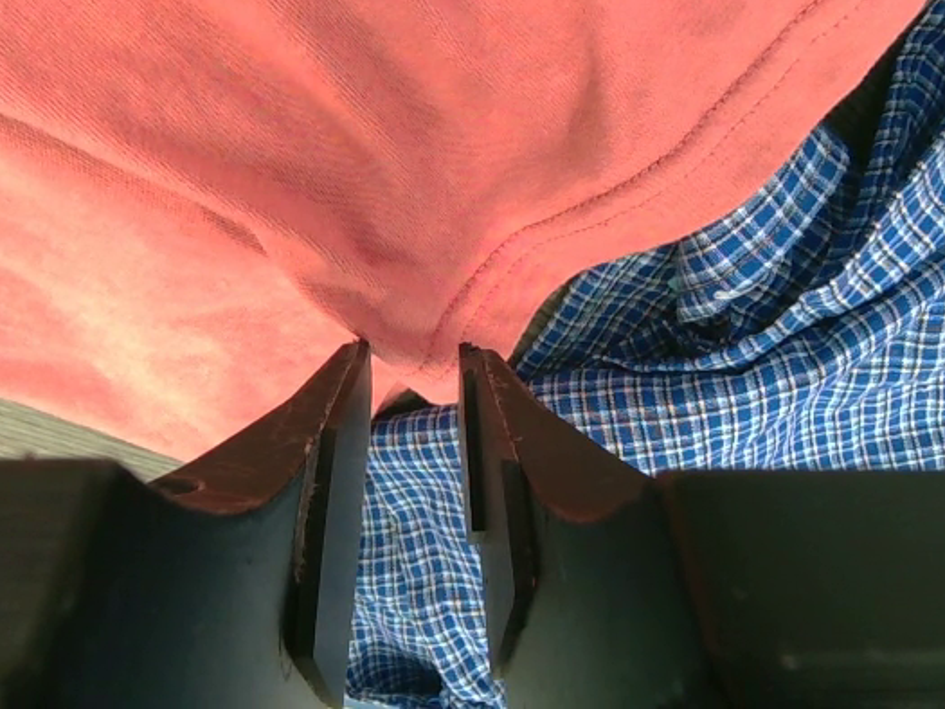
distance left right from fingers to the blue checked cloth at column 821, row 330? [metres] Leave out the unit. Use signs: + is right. 0.095
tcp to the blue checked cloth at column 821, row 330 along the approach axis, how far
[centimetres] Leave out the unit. 1.5
